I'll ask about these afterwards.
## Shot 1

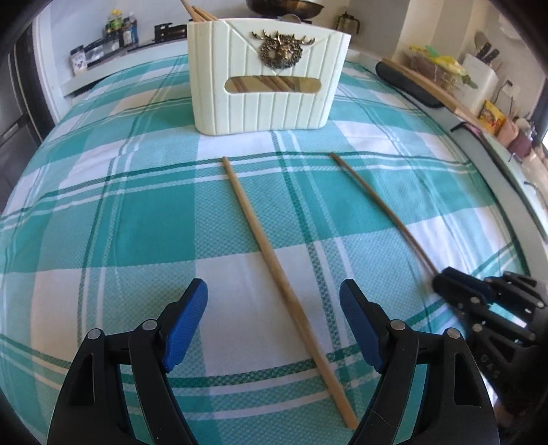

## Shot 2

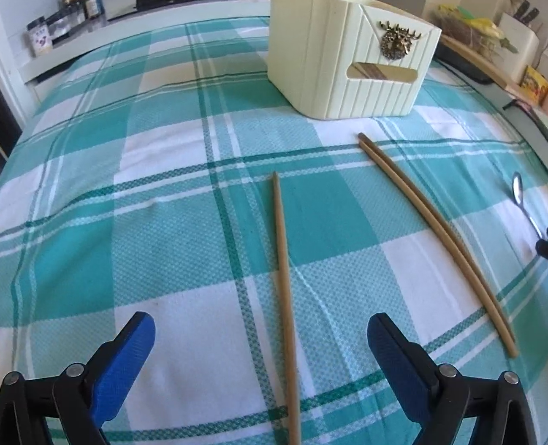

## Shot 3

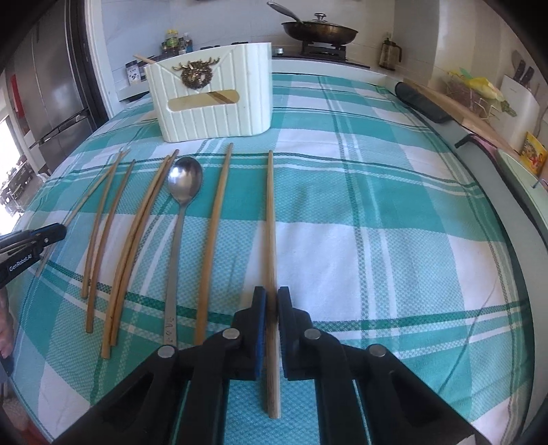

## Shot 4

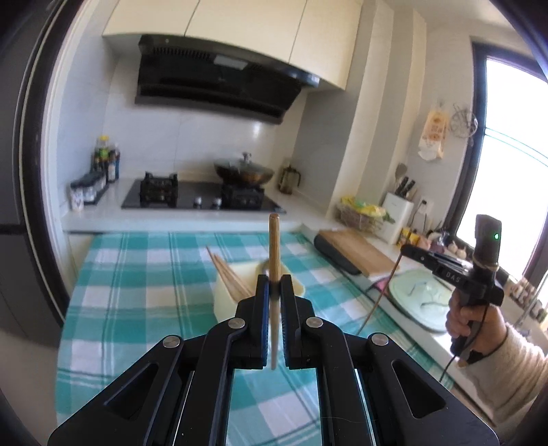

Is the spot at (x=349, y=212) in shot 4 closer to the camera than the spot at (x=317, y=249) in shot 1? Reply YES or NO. NO.
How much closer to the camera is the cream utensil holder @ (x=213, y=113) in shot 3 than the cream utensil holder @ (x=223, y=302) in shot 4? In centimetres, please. 16.4 cm.
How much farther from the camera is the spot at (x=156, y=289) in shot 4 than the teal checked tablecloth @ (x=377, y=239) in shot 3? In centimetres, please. 31.3 cm.
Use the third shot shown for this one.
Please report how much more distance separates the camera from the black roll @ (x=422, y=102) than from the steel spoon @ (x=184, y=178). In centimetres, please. Approximately 11.2 cm.
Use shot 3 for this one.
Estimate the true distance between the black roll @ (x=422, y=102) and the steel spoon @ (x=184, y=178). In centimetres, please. Approximately 47.3 cm.
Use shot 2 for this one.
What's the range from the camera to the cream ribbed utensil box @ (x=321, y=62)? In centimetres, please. Approximately 19.2 cm.
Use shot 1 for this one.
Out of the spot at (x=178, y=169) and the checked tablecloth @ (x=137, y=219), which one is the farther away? The spot at (x=178, y=169).
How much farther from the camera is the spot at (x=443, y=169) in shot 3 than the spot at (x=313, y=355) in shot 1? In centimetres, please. 10.3 cm.
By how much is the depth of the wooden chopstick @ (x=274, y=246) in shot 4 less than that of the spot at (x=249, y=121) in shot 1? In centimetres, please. 6.2 cm.
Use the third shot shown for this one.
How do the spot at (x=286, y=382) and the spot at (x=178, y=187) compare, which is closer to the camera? The spot at (x=286, y=382).
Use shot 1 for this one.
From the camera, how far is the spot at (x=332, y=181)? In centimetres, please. Approximately 18.3 cm.
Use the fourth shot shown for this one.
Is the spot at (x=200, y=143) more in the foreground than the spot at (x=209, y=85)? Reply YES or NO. NO.
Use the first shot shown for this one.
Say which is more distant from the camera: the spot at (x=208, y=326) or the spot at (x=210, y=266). The spot at (x=210, y=266).
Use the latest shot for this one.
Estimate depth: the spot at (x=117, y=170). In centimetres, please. Approximately 91.4 cm.
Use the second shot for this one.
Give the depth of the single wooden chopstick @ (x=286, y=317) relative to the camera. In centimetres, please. Approximately 13.4 cm.
